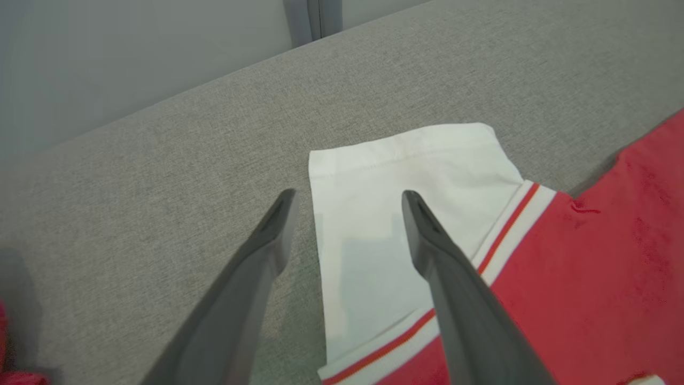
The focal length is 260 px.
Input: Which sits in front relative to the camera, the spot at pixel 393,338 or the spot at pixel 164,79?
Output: Of the spot at pixel 393,338 and the spot at pixel 164,79, the lower depth value goes to the spot at pixel 393,338.
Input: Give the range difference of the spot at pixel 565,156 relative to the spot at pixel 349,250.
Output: The depth of the spot at pixel 565,156 exceeds that of the spot at pixel 349,250 by 2.3 cm.
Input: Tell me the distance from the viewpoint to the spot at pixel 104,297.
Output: The distance between the camera and the spot at pixel 104,297 comes out to 14.3 cm.
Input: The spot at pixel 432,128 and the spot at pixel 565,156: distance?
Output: The spot at pixel 432,128 and the spot at pixel 565,156 sit about 9.5 cm from each other.
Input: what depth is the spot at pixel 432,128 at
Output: Along the camera's viewing axis, the spot at pixel 432,128 is 17.0 cm out.
